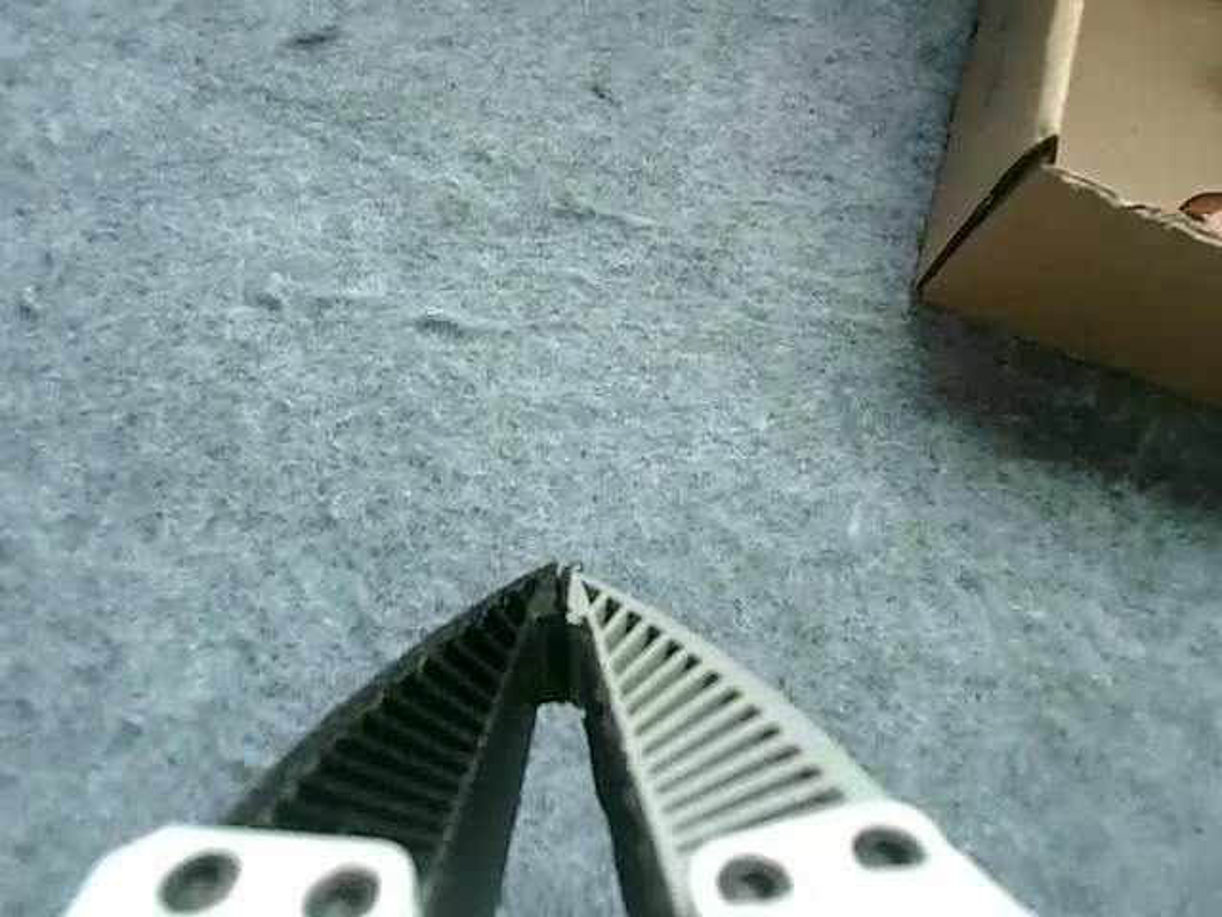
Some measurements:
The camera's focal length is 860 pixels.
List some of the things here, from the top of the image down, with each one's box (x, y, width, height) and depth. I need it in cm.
- brown cardboard box: [918, 0, 304, 407], 21.8 cm
- small orange-brown object: [1180, 191, 42, 40], 19.5 cm

